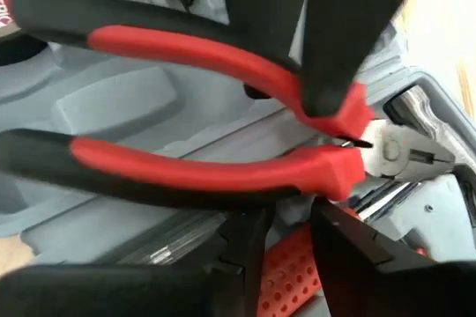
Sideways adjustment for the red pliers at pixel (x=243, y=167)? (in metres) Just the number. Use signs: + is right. -0.017
